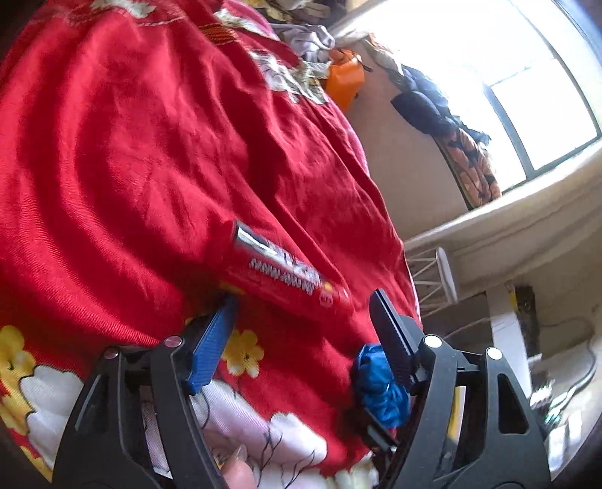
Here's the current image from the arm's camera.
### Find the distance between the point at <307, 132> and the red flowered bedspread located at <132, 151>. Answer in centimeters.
17.0

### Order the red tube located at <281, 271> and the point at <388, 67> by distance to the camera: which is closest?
red tube located at <281, 271>

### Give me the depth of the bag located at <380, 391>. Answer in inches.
5.5

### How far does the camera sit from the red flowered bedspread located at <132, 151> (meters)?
0.090

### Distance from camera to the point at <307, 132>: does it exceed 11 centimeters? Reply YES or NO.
YES

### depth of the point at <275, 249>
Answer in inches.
4.5

